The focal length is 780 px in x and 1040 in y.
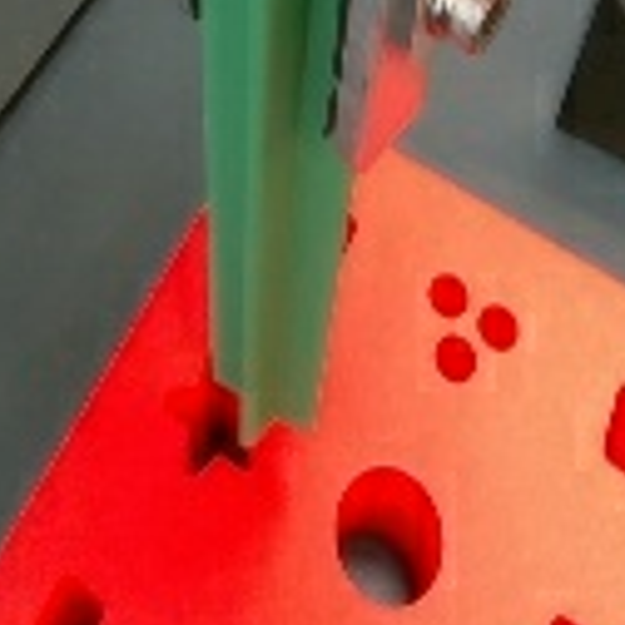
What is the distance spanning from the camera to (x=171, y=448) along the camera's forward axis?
27.6cm

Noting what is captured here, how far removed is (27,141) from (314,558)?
0.746ft

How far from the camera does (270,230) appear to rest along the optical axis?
174mm

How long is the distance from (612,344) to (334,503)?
115 millimetres

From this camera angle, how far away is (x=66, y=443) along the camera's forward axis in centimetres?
27.5

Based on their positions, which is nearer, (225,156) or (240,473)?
(225,156)

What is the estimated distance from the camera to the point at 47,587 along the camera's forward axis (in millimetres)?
256

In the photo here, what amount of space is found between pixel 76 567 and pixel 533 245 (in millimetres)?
195

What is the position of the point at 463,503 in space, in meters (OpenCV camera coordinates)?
(0.051, 0.048, 0.276)

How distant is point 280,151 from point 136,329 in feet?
0.496

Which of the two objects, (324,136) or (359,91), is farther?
(324,136)

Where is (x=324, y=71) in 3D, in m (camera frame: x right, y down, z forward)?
(0.002, -0.034, 0.145)

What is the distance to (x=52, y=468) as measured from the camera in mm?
271

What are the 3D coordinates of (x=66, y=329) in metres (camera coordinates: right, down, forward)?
(-0.111, 0.006, 0.346)

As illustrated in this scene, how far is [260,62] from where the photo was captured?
0.447 ft

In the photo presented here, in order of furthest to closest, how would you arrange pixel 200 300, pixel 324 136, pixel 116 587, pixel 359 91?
pixel 200 300
pixel 116 587
pixel 324 136
pixel 359 91

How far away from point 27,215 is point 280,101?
258mm

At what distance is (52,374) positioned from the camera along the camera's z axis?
1.109 ft

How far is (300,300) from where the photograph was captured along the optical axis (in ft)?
0.657

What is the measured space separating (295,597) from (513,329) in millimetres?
114

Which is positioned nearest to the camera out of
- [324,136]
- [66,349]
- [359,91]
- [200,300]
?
[359,91]

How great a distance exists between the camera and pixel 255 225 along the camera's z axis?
169 millimetres

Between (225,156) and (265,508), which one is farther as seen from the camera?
(265,508)
